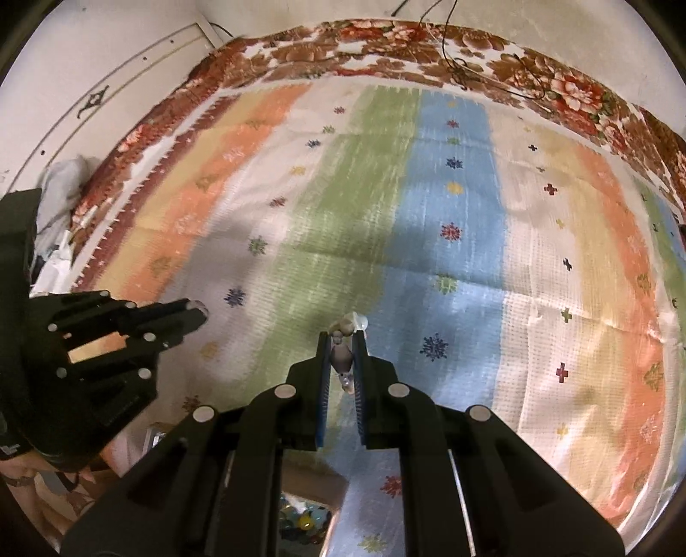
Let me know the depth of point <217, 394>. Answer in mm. 204 millimetres
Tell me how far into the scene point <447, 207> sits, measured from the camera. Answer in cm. 26.2 centimetres
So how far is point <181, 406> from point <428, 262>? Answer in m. 0.276 metres
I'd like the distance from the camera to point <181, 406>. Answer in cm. 19.7 centimetres
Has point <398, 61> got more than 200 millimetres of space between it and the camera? yes
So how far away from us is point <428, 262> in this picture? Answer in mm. 238 millimetres
